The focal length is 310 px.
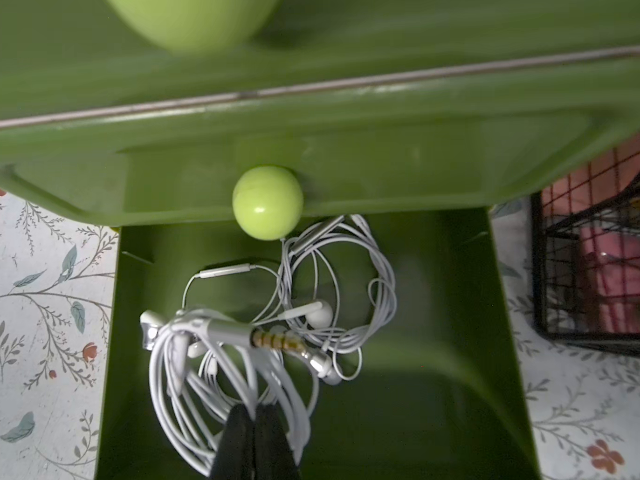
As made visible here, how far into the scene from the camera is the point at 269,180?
0.094 metres

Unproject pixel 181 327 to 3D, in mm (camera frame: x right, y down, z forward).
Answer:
(-47, 28, 99)

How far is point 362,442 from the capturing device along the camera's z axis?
0.183 metres

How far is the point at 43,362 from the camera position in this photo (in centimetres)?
19.1

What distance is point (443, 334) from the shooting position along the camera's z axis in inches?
7.81

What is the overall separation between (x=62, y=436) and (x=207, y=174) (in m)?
0.216

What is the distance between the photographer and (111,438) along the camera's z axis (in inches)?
5.67

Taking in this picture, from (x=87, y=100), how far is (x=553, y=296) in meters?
0.244

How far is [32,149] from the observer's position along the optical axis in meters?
0.071

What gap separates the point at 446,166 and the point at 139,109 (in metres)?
0.084

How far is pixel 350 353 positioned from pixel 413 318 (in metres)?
0.042

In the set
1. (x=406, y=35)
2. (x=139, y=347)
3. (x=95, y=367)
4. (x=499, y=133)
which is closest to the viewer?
(x=406, y=35)

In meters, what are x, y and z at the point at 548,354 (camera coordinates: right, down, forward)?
(0.126, 0.061, 0.208)

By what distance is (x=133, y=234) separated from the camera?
17.3cm

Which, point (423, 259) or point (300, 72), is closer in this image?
point (300, 72)

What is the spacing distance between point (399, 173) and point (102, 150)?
0.086 metres

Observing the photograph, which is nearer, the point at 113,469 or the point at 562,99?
the point at 562,99

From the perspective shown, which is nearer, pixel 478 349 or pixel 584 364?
pixel 478 349

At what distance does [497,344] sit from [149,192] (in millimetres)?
167

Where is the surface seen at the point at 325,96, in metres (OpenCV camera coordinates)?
(0.000, -0.028, 0.066)

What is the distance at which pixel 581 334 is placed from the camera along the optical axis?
19.9cm

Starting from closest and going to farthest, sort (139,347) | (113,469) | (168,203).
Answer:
(168,203) → (113,469) → (139,347)

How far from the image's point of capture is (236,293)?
0.199 meters
